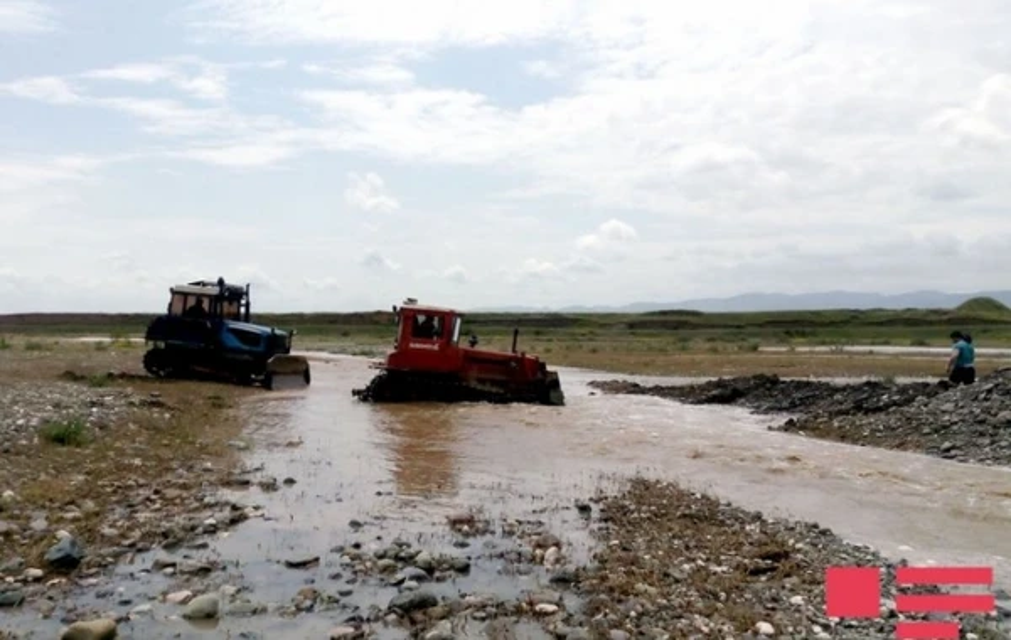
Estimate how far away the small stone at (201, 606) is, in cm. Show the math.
Endpoints: (183, 608), (220, 608)
Real size ≈ 31.3 cm
Size in pixels = 220 − 183 = 37 px
Focal length ≈ 880 px
Distance = focal length × real size ÷ size in pixels = 880 × 31.3 ÷ 37 = 744.4 cm
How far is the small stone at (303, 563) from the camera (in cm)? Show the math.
Endpoints: (283, 564), (320, 559)
Real size ≈ 37.5 cm
Size in pixels = √((320 − 283)² + (564 − 559)²) = 37 px
Distance = focal length × real size ÷ size in pixels = 880 × 37.5 ÷ 37 = 891.9 cm
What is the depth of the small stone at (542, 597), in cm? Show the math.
Endpoints: (529, 596), (560, 596)
Real size ≈ 28.2 cm
Size in pixels = 560 − 529 = 31 px
Distance = focal length × real size ÷ size in pixels = 880 × 28.2 ÷ 31 = 800.5 cm
